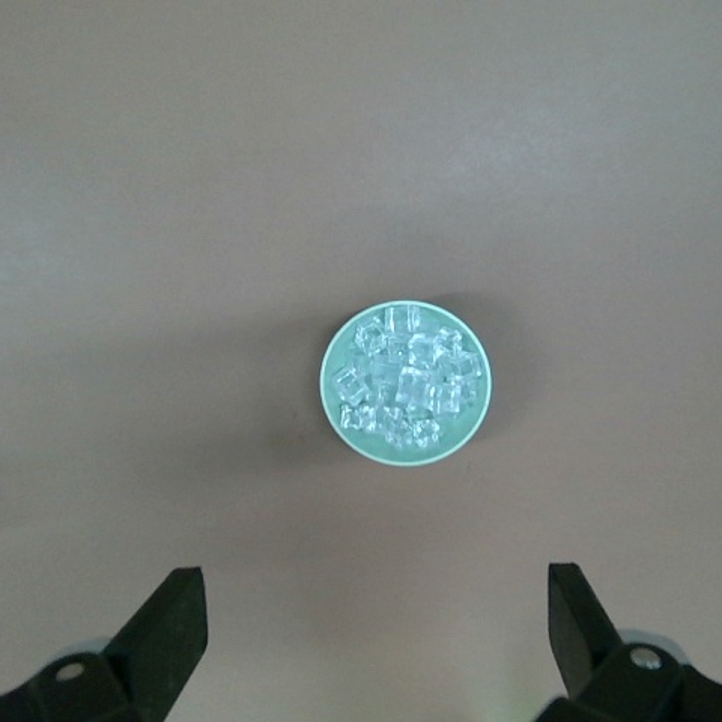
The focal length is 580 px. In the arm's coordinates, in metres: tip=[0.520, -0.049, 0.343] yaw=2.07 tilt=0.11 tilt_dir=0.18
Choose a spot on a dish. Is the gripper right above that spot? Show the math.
Dish: pixel (405, 384)
Going straight down, the gripper lands at: (410, 355)
Error right in the picture ≈ -0.004 m
Error up in the picture ≈ -0.024 m
Picture right, in the arm's axes = (cos(yaw), sin(yaw)) = (cos(2.07), sin(2.07)) = (-0.479, 0.878)
Picture up, in the arm's axes = (-sin(yaw), cos(yaw)) = (-0.878, -0.479)
Move = error right · picture right + error up · picture up = -0.004 · (-0.479, 0.878) + (-0.024) · (-0.878, -0.479) = (0.023, 0.008) m
New position = tip + move = (0.520, -0.049) + (0.023, 0.008) = (0.543, -0.041) m
Distance to move = √(0.023² + 0.008²) = 0.024 m
Lined up (within 0.02 m)? 0.024 ≥ 0.02, so no
